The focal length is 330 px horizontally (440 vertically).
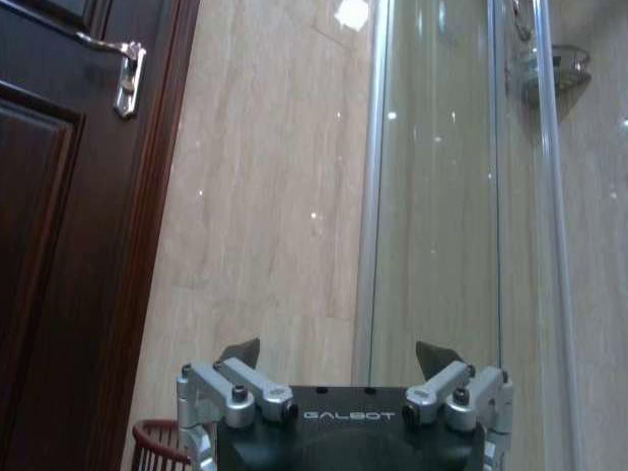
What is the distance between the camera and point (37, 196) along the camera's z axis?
0.693 meters

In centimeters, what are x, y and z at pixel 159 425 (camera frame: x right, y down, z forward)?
(-29.1, 26.9, 62.1)

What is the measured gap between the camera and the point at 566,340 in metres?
0.492

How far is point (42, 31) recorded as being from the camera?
73.6 cm

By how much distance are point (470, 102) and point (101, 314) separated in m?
0.868

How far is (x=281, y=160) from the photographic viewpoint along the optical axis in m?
0.842

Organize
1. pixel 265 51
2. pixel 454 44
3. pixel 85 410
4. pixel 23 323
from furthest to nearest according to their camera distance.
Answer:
pixel 265 51
pixel 454 44
pixel 23 323
pixel 85 410

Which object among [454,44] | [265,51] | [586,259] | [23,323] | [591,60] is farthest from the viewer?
[591,60]

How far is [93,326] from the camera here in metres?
0.697

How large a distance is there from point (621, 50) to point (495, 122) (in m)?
1.003

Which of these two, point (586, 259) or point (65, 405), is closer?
point (65, 405)

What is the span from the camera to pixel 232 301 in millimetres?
741

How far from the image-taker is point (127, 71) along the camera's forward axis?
793 millimetres

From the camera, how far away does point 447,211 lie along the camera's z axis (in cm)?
72.8

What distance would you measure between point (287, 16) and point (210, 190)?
0.441m

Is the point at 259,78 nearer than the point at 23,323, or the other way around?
the point at 23,323

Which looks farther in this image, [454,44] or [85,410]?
[454,44]

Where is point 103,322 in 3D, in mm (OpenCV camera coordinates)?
(-450, 139, 710)

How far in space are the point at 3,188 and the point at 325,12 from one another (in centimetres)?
83.6

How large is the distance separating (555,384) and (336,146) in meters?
0.641

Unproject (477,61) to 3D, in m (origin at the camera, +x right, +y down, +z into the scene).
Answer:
(0.358, -0.286, 0.711)

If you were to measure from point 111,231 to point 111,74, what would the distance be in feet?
0.924

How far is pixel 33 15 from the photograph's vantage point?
734 mm
